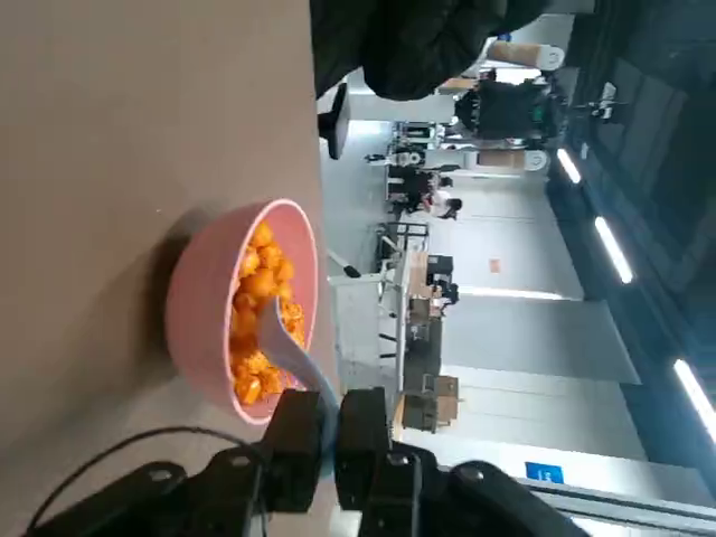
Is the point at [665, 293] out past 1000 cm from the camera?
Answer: Nope.
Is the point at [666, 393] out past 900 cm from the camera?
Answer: Nope.
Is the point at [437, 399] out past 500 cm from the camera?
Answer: Nope.
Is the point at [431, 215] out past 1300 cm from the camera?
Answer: Nope.
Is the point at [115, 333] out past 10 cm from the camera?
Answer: Yep.
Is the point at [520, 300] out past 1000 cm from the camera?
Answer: Nope.
